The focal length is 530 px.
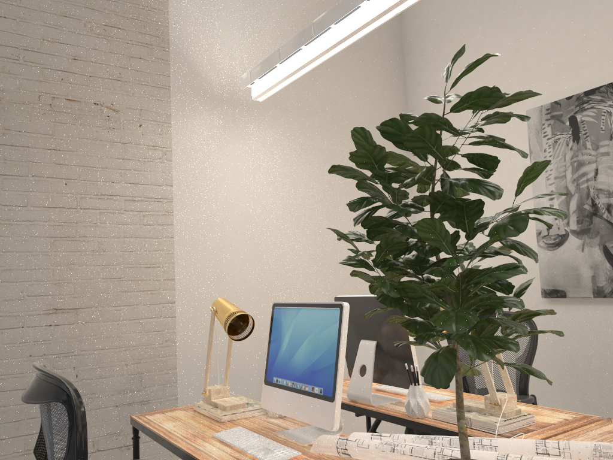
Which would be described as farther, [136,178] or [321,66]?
[321,66]

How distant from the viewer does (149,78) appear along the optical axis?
10.3 ft

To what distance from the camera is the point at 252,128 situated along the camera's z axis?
11.5 ft

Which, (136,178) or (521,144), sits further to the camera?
(521,144)

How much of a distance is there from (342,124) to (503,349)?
306 cm

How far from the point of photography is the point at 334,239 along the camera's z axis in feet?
12.4

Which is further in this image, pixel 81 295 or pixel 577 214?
pixel 577 214

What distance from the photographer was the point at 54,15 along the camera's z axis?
9.41 feet

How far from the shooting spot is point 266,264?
3445 millimetres

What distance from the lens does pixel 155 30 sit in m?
3.18

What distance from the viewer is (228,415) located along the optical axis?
219 centimetres

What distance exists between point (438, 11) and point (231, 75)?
1741mm

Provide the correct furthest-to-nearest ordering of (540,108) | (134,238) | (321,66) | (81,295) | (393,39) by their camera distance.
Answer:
(393,39) → (321,66) → (540,108) → (134,238) → (81,295)

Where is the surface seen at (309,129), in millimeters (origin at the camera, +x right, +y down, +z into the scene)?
(23, -766, 3748)

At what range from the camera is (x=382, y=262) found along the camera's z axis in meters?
1.17

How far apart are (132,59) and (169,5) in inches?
17.8

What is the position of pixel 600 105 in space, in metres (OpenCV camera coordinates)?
(1.65, -0.75, 2.98)

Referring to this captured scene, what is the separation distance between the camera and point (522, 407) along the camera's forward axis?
2199mm

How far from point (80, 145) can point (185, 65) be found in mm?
835

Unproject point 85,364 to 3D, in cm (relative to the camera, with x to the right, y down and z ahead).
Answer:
(-116, 66, 279)

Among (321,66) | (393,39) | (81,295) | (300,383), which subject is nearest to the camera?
(300,383)

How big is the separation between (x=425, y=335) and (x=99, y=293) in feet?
7.46

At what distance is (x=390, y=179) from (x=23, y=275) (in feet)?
7.35
